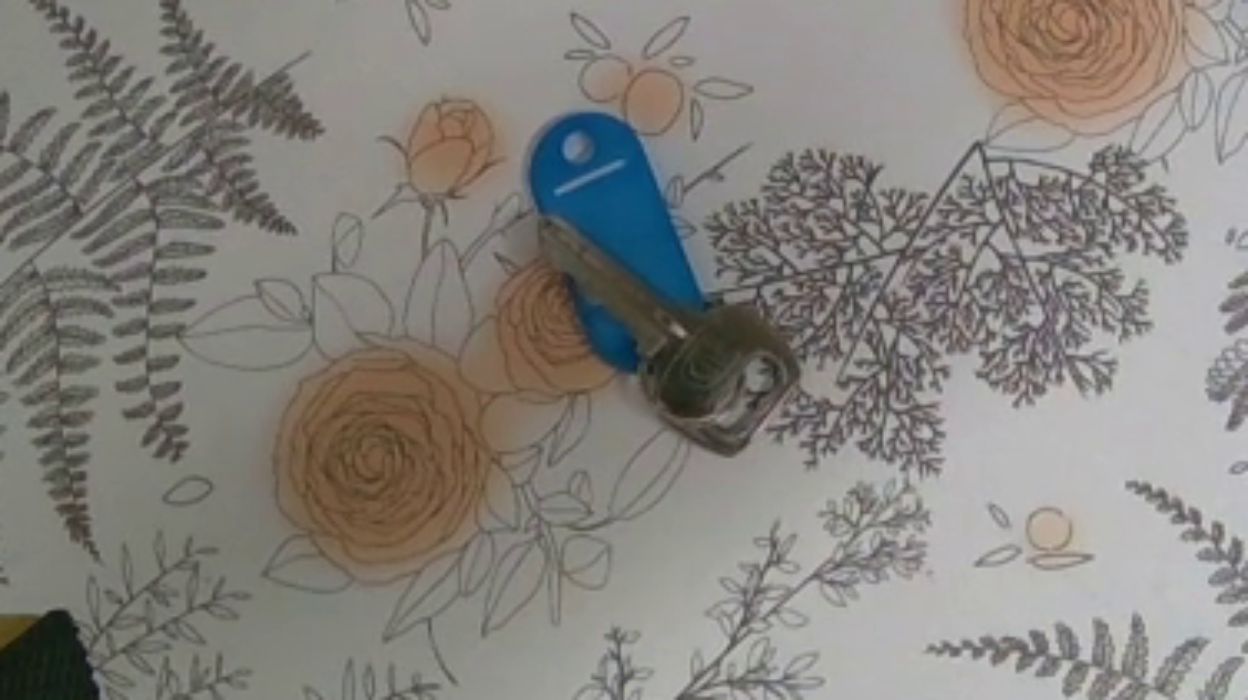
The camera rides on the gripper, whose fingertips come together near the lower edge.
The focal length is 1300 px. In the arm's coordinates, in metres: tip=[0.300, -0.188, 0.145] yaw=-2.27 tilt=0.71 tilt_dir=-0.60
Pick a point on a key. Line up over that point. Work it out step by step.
Key: pixel (635, 286)
Going straight down, the gripper lands at: (784, 590)
Gap right in the image ≈ -0.023 m
Gap up in the image ≈ 0.051 m
Image right, in the arm's axes = (cos(yaw), sin(yaw)) = (cos(-2.27), sin(-2.27)) = (-0.644, -0.765)
Image up, in the arm's axes = (-sin(yaw), cos(yaw)) = (0.765, -0.644)
Move = gap right × image right + gap up × image up = -0.023 × (-0.644, -0.765) + 0.051 × (0.765, -0.644) = (0.054, -0.015) m
New position = tip + move = (0.300, -0.188) + (0.054, -0.015) = (0.354, -0.203) m
Distance to move = √(0.054² + (-0.015)²) = 0.056 m
Lined up to begin with (within 0.02 m)? 0.056 ≥ 0.02, so no
